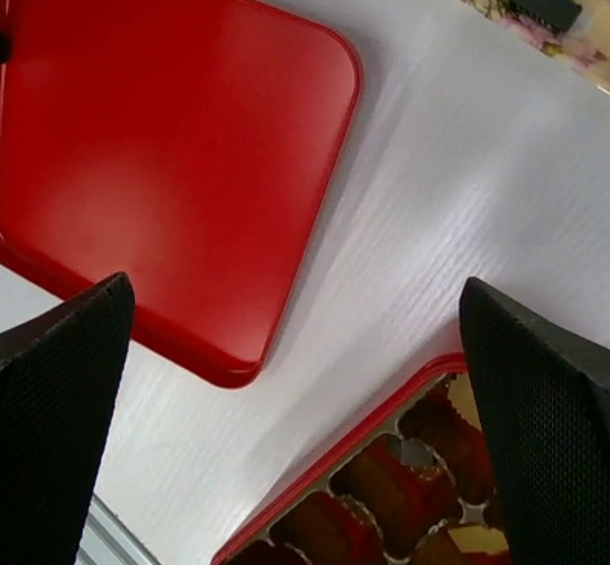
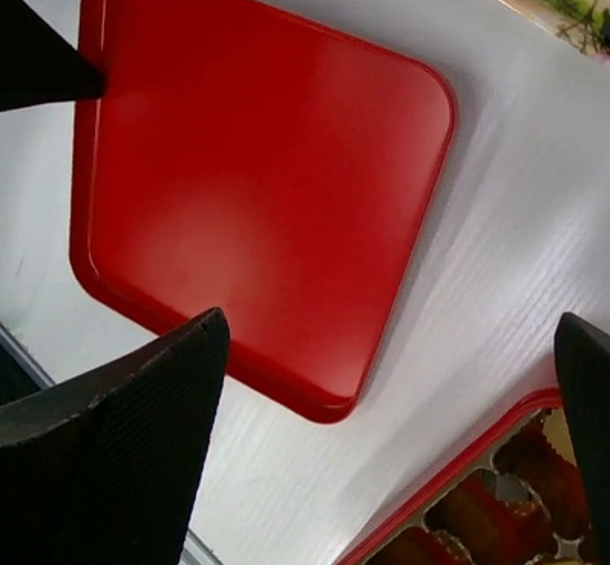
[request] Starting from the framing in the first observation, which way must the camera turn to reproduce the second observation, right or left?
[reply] left
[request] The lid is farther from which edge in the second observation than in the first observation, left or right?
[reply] left
